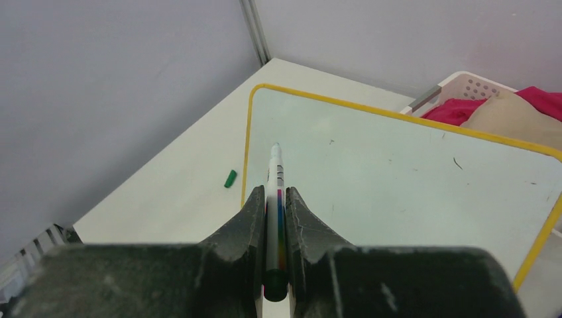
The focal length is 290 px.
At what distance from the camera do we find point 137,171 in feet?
2.312

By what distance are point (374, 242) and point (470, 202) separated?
0.371 ft

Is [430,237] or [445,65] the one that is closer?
[430,237]

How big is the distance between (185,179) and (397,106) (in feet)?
1.652

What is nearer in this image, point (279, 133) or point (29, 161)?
point (279, 133)

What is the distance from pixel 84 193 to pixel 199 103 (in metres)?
0.368

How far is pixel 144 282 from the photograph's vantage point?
3.1 centimetres

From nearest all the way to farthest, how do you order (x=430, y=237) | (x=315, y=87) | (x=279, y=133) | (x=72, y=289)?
(x=72, y=289), (x=430, y=237), (x=279, y=133), (x=315, y=87)

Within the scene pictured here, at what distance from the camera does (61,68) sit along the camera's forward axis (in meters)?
0.550

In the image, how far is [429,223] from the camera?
0.293 metres

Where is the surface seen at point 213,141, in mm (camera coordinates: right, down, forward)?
(-163, -46, 709)

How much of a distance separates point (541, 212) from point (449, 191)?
6.8cm

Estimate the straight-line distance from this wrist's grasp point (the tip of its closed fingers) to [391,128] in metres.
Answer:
0.194

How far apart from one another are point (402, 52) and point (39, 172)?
0.803 m

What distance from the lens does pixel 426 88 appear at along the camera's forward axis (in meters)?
0.623

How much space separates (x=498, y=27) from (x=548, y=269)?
0.374 meters

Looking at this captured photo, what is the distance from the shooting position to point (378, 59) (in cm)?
65.2

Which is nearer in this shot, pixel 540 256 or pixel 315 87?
pixel 540 256

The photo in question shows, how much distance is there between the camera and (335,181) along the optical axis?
0.349m

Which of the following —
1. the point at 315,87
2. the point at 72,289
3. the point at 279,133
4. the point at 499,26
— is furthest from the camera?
the point at 315,87

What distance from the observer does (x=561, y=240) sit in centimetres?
34.5

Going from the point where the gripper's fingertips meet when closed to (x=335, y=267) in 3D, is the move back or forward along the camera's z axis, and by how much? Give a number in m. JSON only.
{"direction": "back", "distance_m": 0.113}

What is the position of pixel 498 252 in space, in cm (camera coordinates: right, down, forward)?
(20.1, 8.5, 26.1)

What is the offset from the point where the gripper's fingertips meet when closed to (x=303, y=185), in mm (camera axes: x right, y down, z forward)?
(33, 17, 231)

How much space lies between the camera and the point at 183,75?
0.749m

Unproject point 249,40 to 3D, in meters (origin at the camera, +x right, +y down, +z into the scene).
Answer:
(-0.091, -0.363, 0.864)

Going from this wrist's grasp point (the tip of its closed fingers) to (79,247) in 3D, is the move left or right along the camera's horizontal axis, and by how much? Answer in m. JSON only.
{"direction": "left", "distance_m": 0.022}
